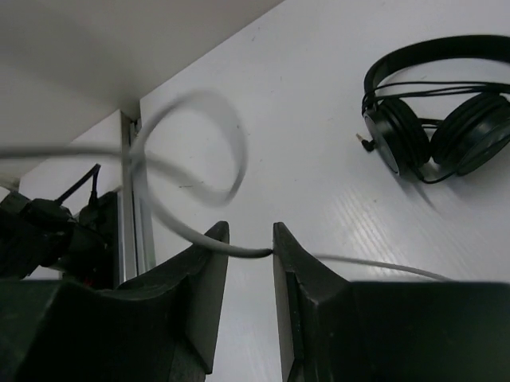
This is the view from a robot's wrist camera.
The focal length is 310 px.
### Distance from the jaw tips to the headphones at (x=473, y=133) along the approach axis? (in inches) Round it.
around 4 inches

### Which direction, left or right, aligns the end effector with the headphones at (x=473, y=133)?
right

